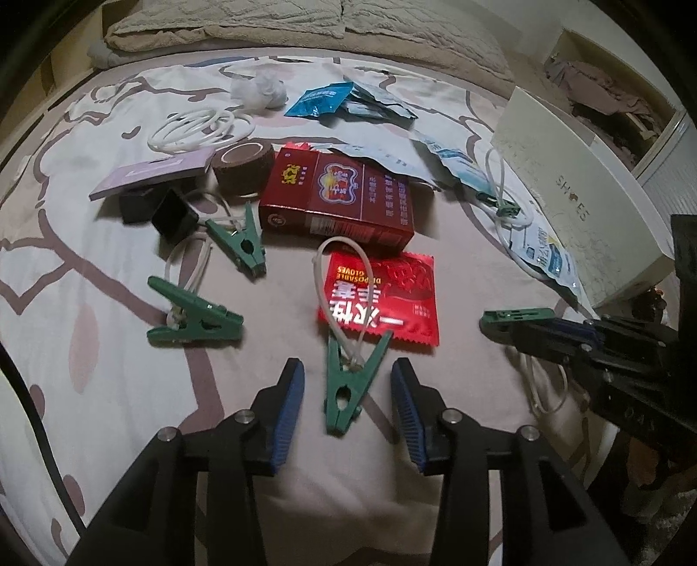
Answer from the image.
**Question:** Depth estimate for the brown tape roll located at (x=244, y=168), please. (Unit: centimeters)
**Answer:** 14.1

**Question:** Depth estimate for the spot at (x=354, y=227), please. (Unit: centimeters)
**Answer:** 14.4

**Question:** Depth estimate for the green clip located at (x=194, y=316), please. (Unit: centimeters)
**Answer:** 10.7

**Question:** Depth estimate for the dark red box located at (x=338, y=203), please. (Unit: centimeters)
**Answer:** 14.2

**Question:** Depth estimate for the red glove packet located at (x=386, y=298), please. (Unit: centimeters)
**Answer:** 14.1

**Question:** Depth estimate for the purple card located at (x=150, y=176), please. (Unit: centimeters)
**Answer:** 12.8

